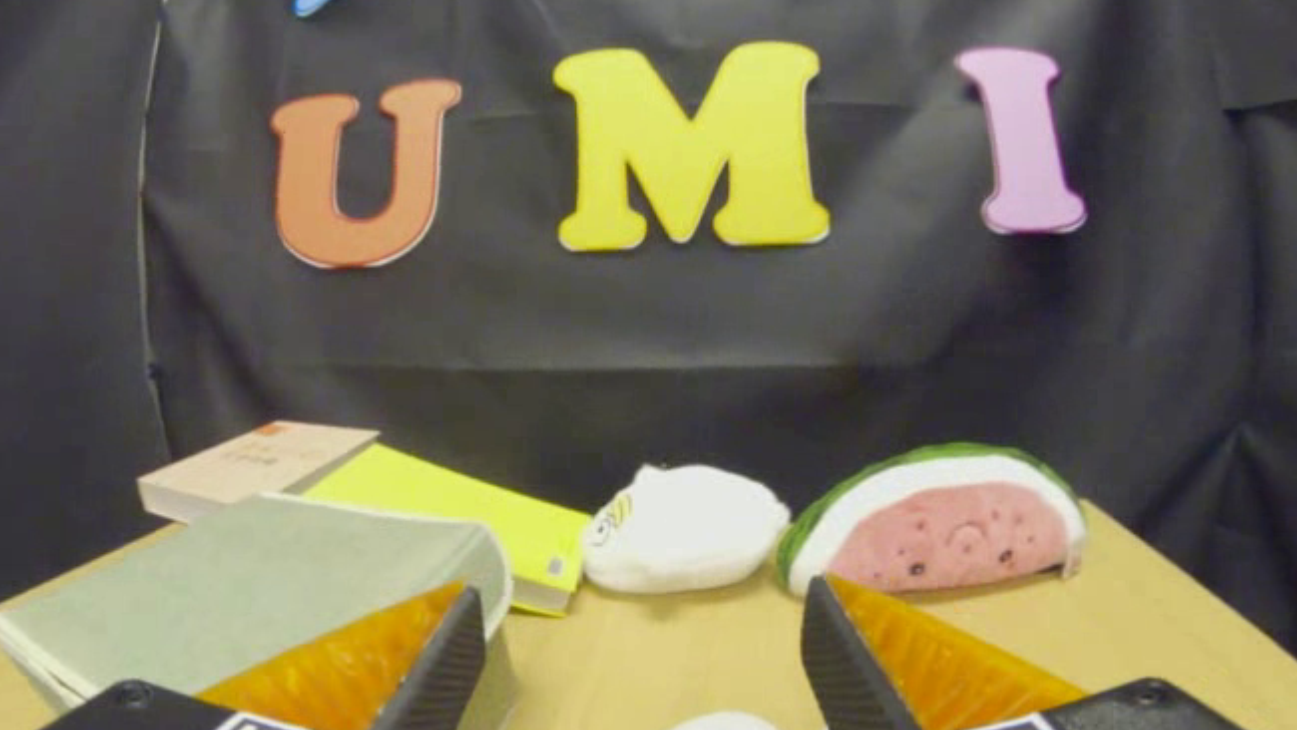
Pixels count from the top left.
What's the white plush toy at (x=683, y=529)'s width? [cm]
18.0 cm or so.
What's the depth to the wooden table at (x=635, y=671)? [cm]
Looks like 42.5 cm.
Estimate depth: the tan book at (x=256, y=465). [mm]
Depth: 529 mm.
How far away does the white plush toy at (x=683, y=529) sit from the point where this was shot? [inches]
It's about 20.7 in away.
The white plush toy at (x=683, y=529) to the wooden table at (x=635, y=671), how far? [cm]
About 15.0 cm apart.
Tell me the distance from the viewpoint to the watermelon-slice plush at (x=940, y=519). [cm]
Roughly 48.6 cm.
